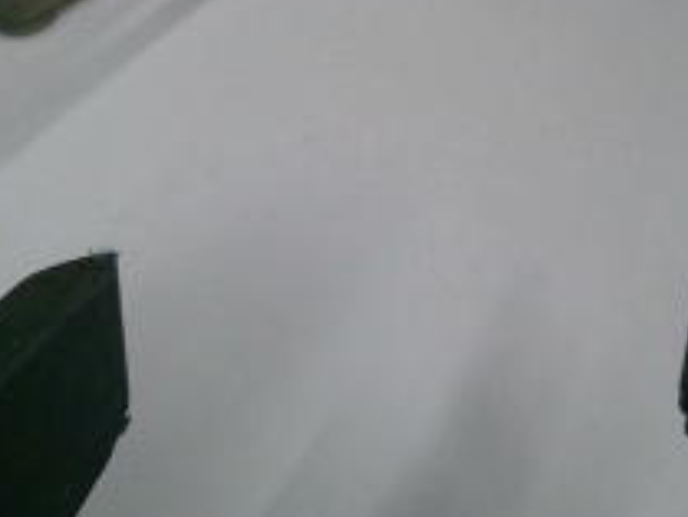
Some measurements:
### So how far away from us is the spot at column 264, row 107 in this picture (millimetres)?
It's about 204 mm away.

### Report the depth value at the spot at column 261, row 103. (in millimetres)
It's roughly 205 mm from the lens.

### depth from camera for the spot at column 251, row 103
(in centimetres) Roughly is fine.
I'd estimate 20 cm.

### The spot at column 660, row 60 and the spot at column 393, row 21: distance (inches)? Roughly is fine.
Looks like 3 in.

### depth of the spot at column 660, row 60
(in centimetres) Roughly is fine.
Roughly 23 cm from the viewpoint.

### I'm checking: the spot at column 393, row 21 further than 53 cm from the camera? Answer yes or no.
No

